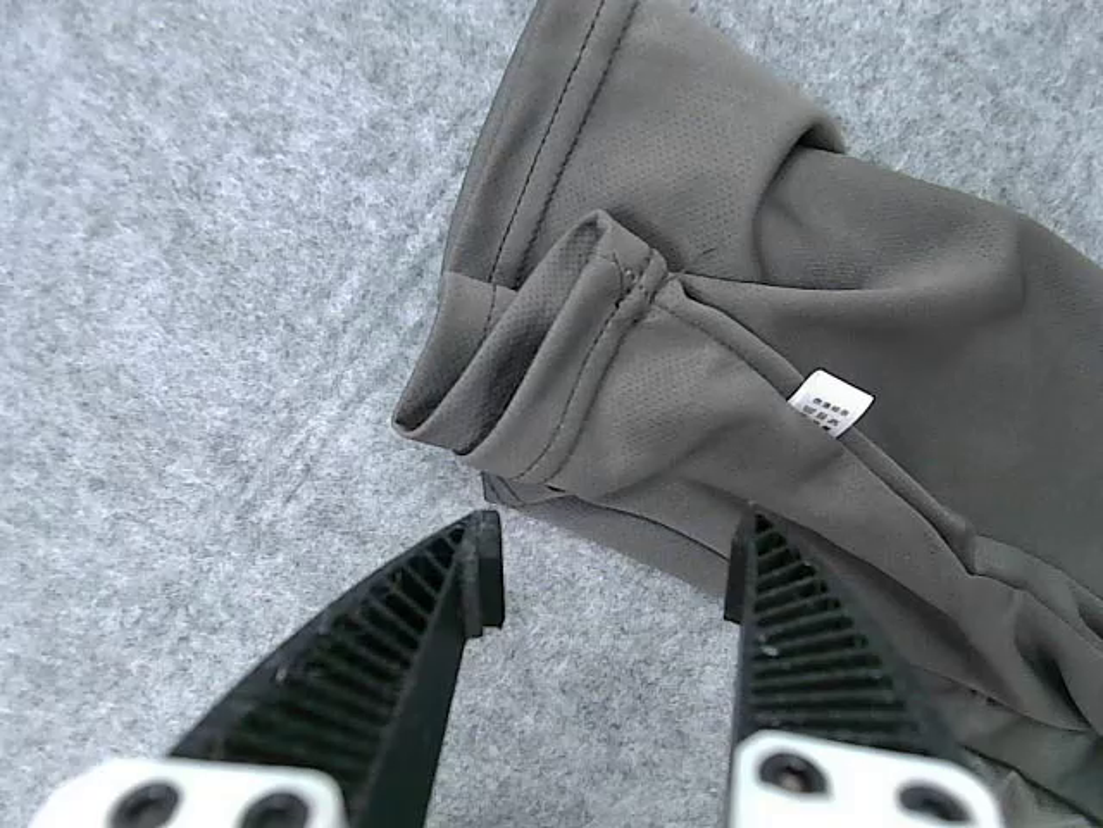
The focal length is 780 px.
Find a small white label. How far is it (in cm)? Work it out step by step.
Position in the image: (828, 406)
Opposite edges: (815, 422), (844, 381)
Span in pixels = sqrt((844 - 815)^2 + (422 - 381)^2) = 50 px
True span ≈ 1.1 cm
Depth = focal length * true span / span in pixels = 780 * 1.1 / 50 = 17.2 cm
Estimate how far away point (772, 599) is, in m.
0.11
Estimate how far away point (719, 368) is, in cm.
17.5
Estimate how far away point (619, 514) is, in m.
0.21
